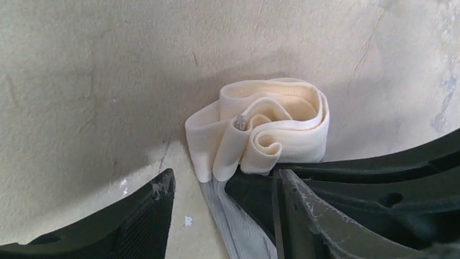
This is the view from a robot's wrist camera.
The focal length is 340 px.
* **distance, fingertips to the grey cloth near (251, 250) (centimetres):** 8
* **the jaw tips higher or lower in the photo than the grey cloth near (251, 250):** higher
